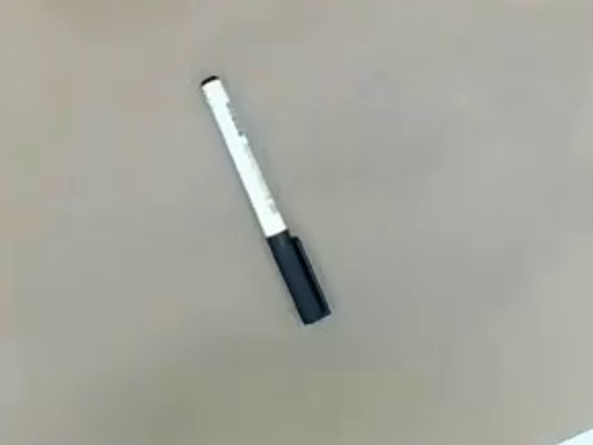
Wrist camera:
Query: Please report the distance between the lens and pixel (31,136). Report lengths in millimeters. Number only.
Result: 385
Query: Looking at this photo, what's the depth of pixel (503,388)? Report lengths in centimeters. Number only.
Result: 39.2
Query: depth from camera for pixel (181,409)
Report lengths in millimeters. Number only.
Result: 394
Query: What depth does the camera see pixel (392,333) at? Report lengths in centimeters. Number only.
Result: 39.0
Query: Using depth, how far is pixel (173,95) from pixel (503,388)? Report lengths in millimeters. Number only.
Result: 238
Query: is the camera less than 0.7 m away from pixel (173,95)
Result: yes
